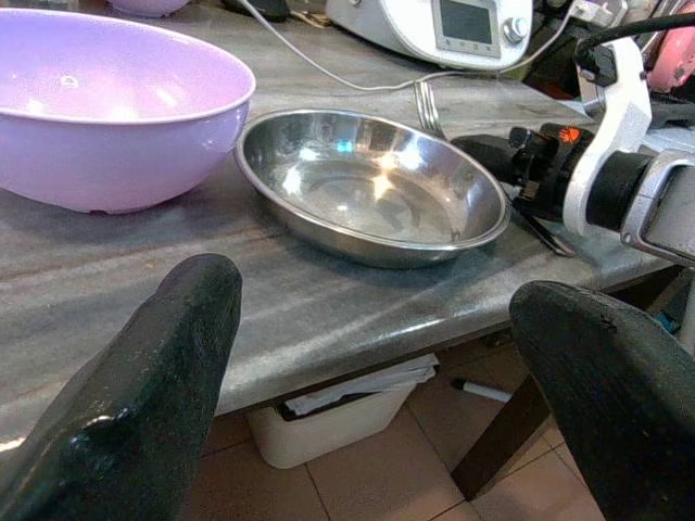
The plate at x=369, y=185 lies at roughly 11.7 inches from the camera.
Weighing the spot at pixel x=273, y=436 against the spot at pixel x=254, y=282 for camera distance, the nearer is the spot at pixel x=254, y=282.
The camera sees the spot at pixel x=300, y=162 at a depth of 11.1 inches.
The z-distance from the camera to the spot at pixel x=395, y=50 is 24.2 inches.
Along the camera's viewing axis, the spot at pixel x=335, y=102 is 16.8 inches out.
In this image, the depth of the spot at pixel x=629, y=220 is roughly 9.8 inches.
